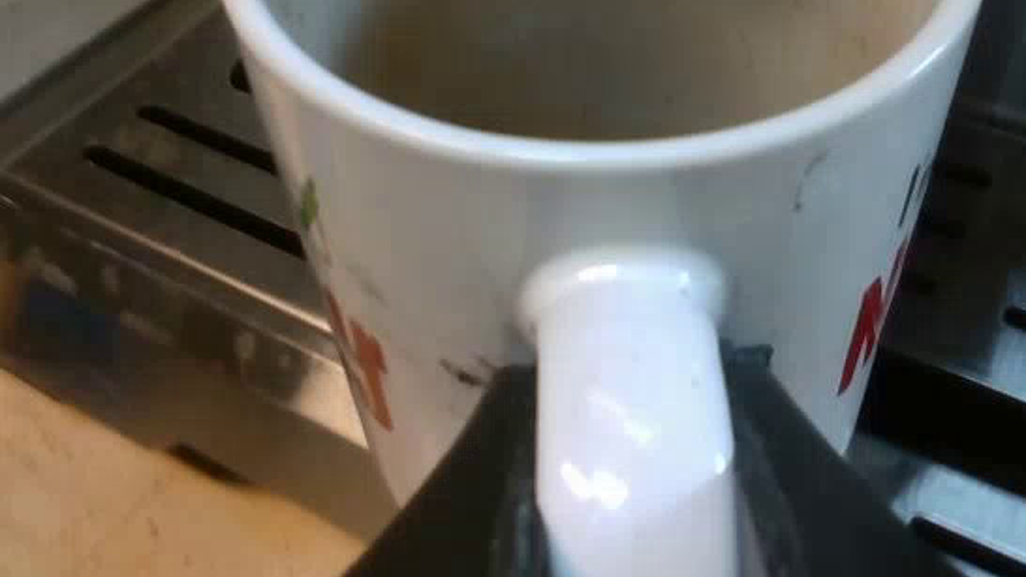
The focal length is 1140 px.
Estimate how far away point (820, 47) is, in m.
0.168
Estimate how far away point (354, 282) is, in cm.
12.7
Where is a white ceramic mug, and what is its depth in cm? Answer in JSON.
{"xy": [604, 12], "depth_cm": 18.9}
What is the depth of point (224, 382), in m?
0.220
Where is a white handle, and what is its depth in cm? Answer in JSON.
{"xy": [636, 446], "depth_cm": 9.4}
